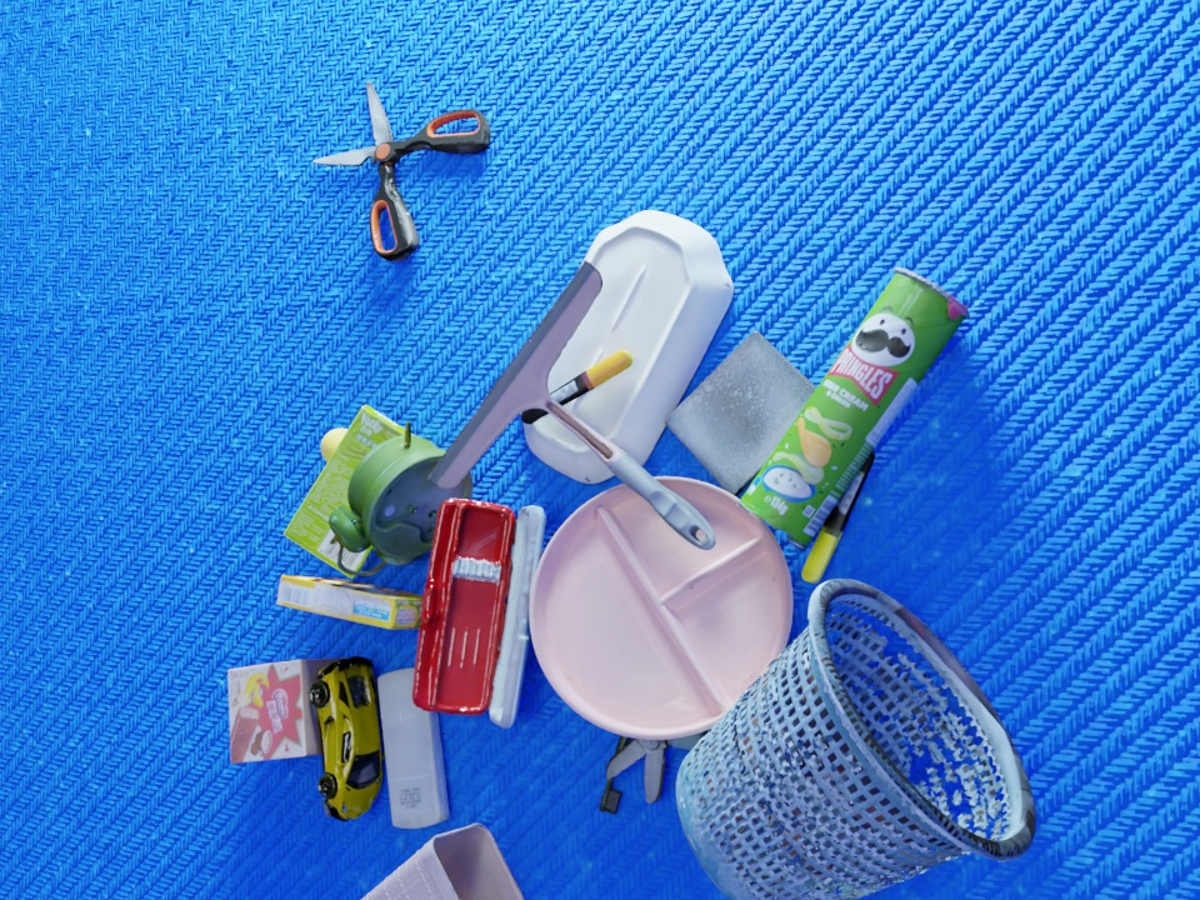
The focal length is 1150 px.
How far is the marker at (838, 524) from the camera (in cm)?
96.8
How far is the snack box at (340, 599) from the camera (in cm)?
111.7
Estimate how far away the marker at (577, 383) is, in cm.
105.1
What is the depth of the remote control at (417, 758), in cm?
110.7
